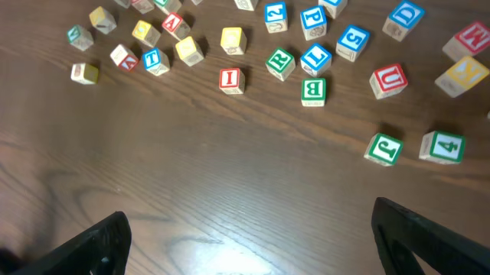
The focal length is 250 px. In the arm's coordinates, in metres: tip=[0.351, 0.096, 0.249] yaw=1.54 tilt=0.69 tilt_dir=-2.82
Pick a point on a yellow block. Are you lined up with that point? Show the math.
Yellow block: at (468, 72)
Where the gripper would land if it went straight down: (294, 200)
Offset right in the image ≈ 0.201 m
Offset up in the image ≈ 0.145 m
Image right, in the arm's axes = (cos(yaw), sin(yaw)) = (cos(1.54), sin(1.54)) = (0.031, 1.000)
Image up, in the arm's axes = (-sin(yaw), cos(yaw)) = (-1.000, 0.031)
Move = offset right × image right + offset up × image up = 0.201 × (0.031, 1.000) + 0.145 × (-1.000, 0.031) = (-0.139, 0.205) m
New position = tip + move = (0.351, 0.096) + (-0.139, 0.205) = (0.212, 0.301) m
Distance to move = √((-0.139)² + 0.205²) = 0.248 m
Lined up (within 0.02 m)? 0.248 ≥ 0.02, so no
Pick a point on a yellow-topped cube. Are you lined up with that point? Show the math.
Yellow-topped cube: at (233, 38)
Where the gripper would land if it went straight down: (294, 200)
Offset right in the image ≈ -0.077 m
Offset up in the image ≈ 0.235 m
Image right, in the arm's axes = (cos(yaw), sin(yaw)) = (cos(1.54), sin(1.54)) = (0.031, 1.000)
Image up, in the arm's axes = (-sin(yaw), cos(yaw)) = (-1.000, 0.031)
Move = offset right × image right + offset up × image up = -0.077 × (0.031, 1.000) + 0.235 × (-1.000, 0.031) = (-0.237, -0.070) m
New position = tip + move = (0.351, 0.096) + (-0.237, -0.070) = (0.114, 0.026) m
Distance to move = √((-0.237)² + (-0.070)²) = 0.247 m
Lined up (within 0.02 m)? 0.247 ≥ 0.02, so no
